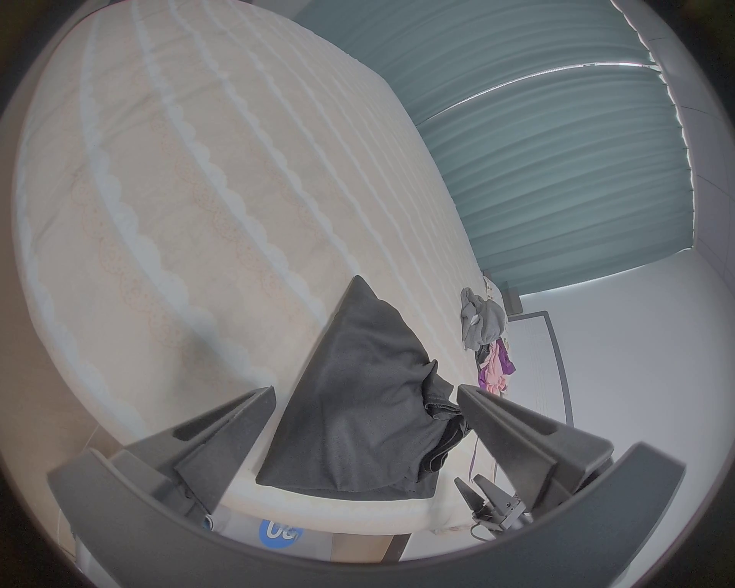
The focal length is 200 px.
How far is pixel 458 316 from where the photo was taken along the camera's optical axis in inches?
21.23

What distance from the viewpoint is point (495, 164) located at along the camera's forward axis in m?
1.116

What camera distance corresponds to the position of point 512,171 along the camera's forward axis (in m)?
1.088

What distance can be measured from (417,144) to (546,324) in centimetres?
154.7

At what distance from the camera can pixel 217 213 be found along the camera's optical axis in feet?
0.394

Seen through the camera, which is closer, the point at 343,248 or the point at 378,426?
the point at 378,426

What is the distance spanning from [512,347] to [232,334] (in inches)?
66.00

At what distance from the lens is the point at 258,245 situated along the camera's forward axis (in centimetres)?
14.4

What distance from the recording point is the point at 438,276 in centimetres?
46.6

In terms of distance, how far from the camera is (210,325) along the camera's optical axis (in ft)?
0.349

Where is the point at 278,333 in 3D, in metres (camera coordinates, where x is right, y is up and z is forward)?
(-0.068, -0.030, 0.144)

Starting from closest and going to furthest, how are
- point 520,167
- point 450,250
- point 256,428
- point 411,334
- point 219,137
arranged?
1. point 256,428
2. point 219,137
3. point 411,334
4. point 450,250
5. point 520,167

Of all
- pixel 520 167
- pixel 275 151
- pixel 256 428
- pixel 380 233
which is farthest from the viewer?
pixel 520 167

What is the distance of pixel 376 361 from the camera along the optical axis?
0.193 meters

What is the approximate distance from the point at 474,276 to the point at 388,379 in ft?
3.331

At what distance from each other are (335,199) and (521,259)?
1869 mm

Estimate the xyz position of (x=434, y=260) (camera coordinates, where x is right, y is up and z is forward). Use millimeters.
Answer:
(169, 85, 476)

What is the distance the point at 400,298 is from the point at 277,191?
8.55 inches

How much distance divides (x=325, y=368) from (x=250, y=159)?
199mm

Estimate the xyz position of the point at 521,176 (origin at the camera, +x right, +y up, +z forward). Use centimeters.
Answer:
(112.7, 85.5, 107.5)

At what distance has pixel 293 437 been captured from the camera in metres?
0.115

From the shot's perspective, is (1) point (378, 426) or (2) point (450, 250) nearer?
(1) point (378, 426)

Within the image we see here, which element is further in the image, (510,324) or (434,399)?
(510,324)
